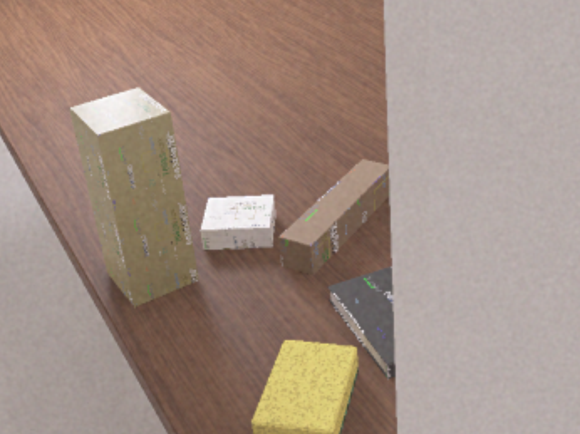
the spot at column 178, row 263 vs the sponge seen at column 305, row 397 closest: the sponge seen at column 305, row 397
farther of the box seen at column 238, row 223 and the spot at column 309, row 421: the box seen at column 238, row 223
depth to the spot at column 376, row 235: 102.3 cm
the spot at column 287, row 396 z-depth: 77.1 cm
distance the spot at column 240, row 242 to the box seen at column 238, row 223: 2.1 cm
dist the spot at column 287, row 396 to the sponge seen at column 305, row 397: 1.6 cm
